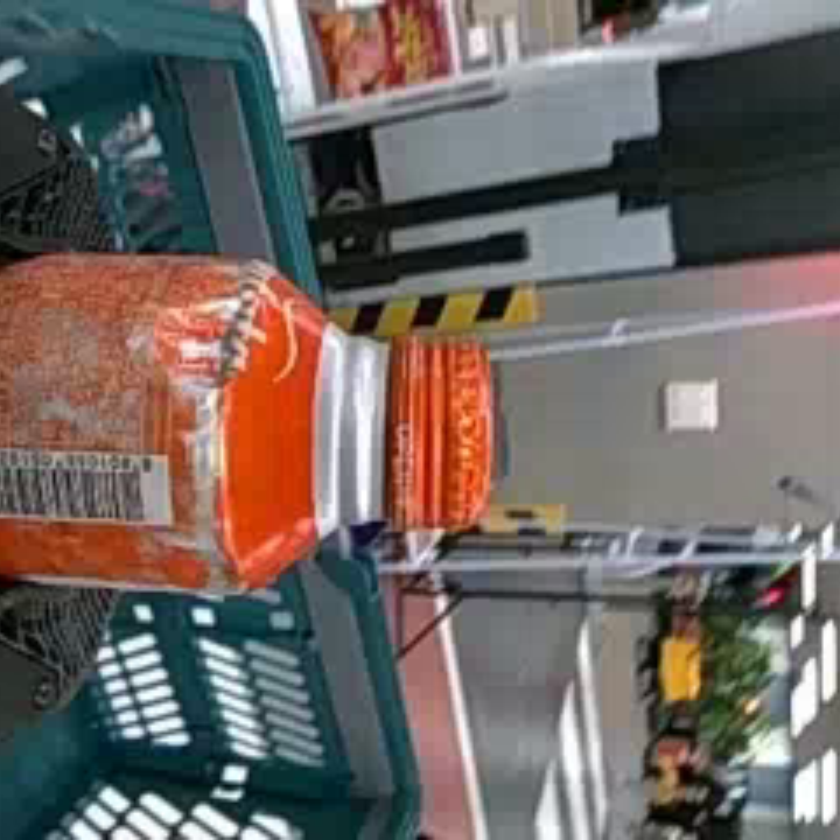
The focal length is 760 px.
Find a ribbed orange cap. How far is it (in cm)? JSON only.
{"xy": [442, 432], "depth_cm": 14.3}
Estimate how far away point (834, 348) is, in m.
1.816
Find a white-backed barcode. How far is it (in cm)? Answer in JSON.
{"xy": [68, 488], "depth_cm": 12.4}
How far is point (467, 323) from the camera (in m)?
2.117
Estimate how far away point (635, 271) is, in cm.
194.6
